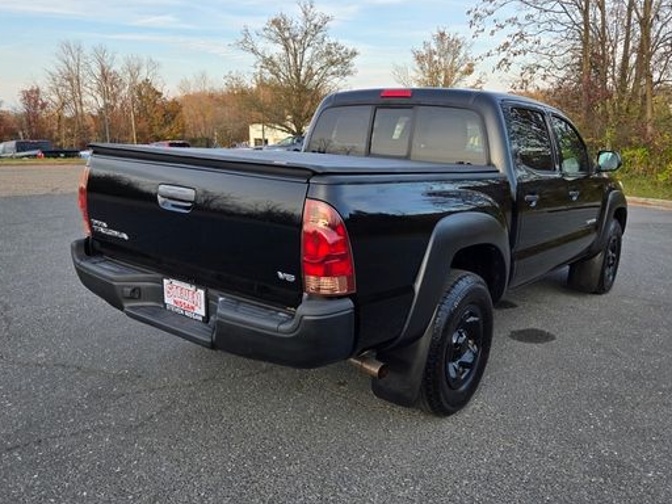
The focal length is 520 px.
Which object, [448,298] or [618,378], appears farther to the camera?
[618,378]

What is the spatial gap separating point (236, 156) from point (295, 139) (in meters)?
27.0

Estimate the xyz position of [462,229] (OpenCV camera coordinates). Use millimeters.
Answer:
(671, -122, 2712)

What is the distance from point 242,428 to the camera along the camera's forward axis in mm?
2758

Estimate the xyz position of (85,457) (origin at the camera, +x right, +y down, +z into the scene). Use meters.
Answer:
(-1.18, 0.97, 2.49)

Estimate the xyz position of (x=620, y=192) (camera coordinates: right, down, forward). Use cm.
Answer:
(300, -63, 536)

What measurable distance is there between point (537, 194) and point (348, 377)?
72.9 inches

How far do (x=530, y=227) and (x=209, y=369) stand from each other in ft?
7.93

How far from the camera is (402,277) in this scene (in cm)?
242

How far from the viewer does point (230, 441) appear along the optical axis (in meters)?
2.64

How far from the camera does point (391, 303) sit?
2.39m

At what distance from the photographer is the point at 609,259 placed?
536 centimetres

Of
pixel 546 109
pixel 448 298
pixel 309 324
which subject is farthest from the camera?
pixel 546 109

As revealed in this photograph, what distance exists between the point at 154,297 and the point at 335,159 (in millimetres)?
1230

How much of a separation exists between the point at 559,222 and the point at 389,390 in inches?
89.2

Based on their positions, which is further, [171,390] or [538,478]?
[171,390]

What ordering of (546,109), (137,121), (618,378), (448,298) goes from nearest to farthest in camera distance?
(448,298) < (618,378) < (546,109) < (137,121)

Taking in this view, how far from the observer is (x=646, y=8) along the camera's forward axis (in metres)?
17.0

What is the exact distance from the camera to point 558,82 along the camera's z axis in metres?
20.0

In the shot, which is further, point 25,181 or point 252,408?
point 25,181

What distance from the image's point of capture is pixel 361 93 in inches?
156

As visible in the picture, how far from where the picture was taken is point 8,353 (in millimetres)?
3617

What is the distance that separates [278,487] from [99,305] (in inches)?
121
